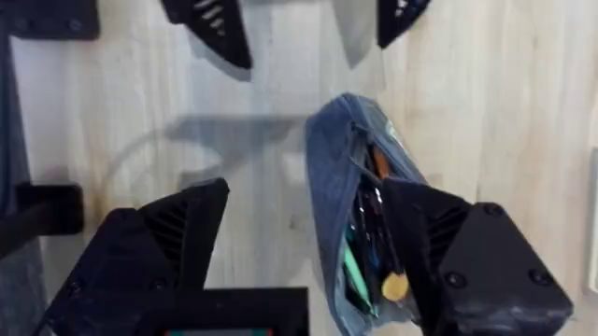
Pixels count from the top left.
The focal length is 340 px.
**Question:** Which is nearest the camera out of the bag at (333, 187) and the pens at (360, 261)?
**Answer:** bag

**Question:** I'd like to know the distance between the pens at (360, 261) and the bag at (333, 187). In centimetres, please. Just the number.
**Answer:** 10.6

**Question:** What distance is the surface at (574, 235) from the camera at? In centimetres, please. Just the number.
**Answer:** 41.2

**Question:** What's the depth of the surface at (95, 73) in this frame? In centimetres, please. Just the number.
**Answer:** 30.3

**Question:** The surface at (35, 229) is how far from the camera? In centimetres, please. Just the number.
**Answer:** 27.3

